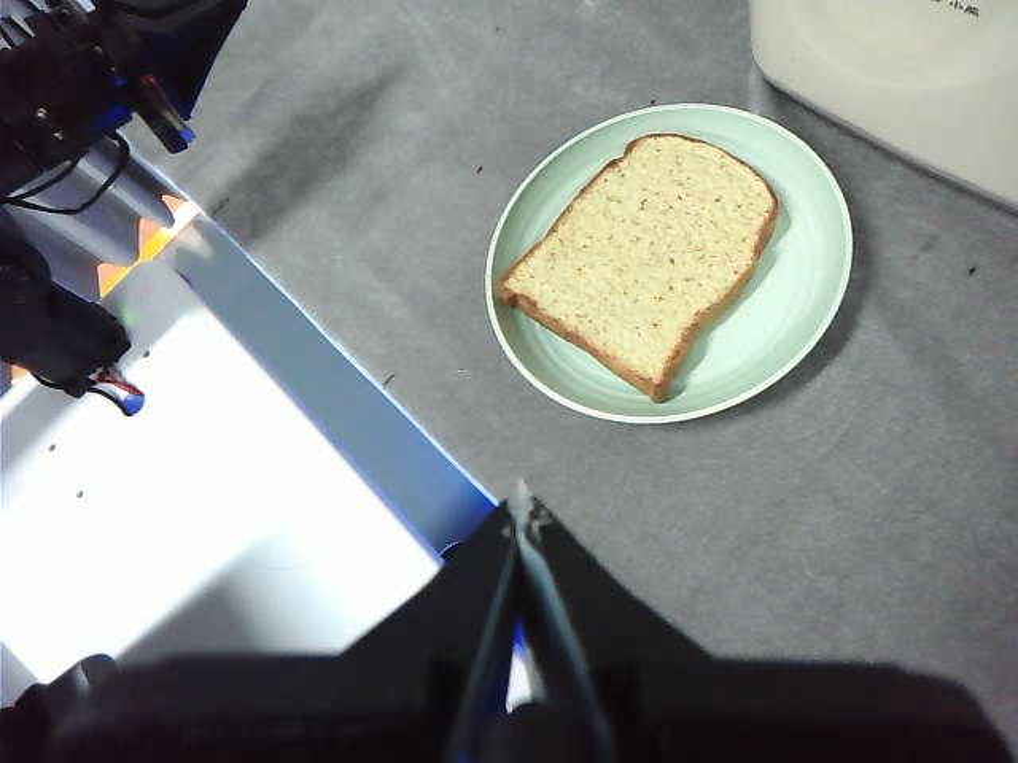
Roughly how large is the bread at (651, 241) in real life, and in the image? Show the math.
Physical span ≈ 14.3 cm
Edges: (578, 346), (718, 147)
Span in pixels = √((718 - 578)² + (346 - 147)²) = 243 px
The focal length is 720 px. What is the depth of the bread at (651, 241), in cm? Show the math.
Depth = focal length × physical span / span in pixels = 720 × 14.3 / 243 = 42.4 cm
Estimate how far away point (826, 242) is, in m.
0.381
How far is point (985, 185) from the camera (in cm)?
35.7
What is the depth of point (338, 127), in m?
0.542
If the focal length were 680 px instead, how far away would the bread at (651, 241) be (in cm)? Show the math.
Depth = focal length × physical span / span in pixels = 680 × 14.3 / 243 = 40.0 cm
